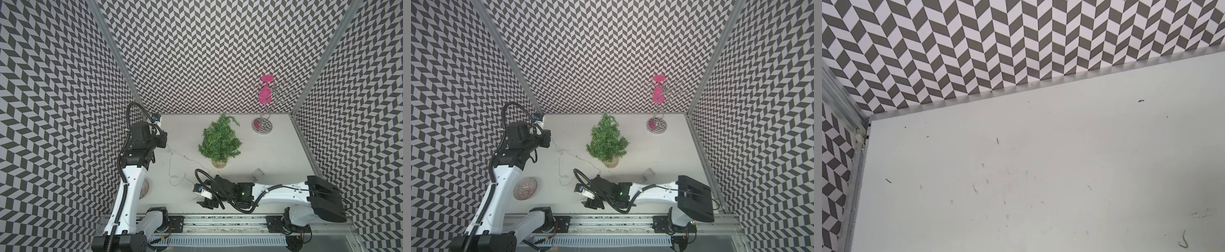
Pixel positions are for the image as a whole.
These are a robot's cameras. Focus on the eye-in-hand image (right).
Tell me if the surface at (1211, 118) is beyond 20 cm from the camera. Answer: Yes
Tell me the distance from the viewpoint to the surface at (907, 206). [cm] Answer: Roughly 43.0 cm from the viewpoint.
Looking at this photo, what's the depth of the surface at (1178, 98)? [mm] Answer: Approximately 525 mm.
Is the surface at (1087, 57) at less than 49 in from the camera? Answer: Yes
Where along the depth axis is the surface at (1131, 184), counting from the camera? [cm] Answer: Close to 43.4 cm.
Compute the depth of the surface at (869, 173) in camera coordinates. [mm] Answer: 472 mm, roughly.
